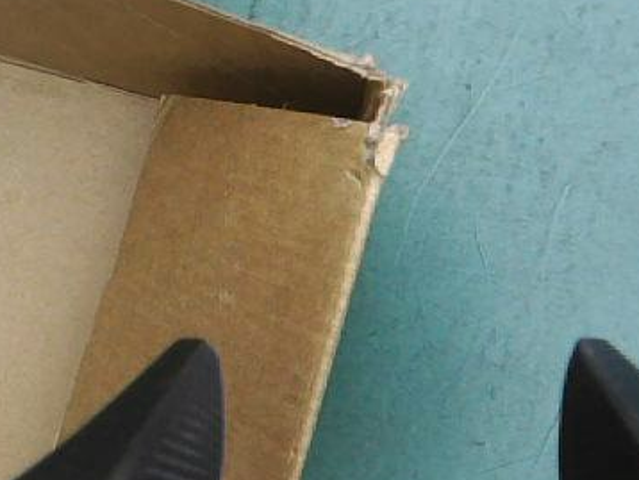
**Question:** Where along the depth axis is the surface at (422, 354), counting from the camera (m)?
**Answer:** 0.297 m

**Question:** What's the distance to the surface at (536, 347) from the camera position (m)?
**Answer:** 0.296 m

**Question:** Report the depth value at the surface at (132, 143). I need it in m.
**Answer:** 0.298 m

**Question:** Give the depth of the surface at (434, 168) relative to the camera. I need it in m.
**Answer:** 0.297 m

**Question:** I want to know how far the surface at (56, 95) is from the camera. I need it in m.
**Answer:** 0.299 m

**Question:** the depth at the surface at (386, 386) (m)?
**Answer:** 0.297 m

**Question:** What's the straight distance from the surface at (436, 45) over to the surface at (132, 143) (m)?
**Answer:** 0.108 m

